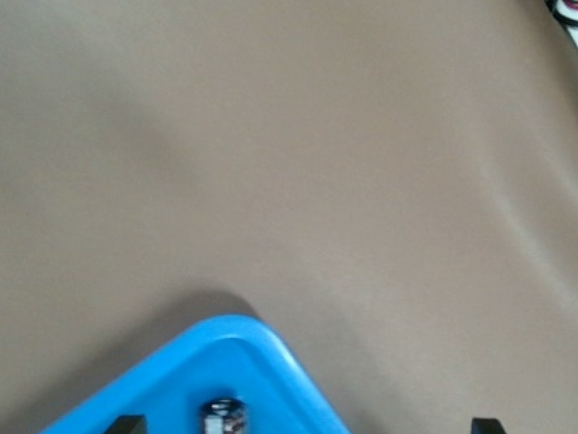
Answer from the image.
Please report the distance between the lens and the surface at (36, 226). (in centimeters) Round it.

33 cm

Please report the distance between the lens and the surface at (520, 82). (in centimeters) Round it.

37 cm

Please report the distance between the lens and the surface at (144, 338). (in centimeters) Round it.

34 cm

